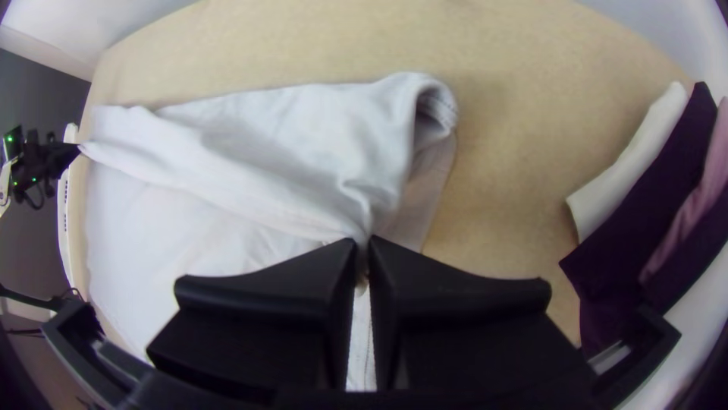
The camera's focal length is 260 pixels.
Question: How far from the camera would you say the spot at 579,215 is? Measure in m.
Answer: 0.106 m

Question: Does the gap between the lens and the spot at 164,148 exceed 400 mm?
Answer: no

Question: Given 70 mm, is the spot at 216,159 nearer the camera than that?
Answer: no

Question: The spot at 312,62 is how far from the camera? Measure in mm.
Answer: 174 mm

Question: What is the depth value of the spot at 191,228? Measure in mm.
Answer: 190 mm

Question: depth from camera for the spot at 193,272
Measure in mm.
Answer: 186 mm

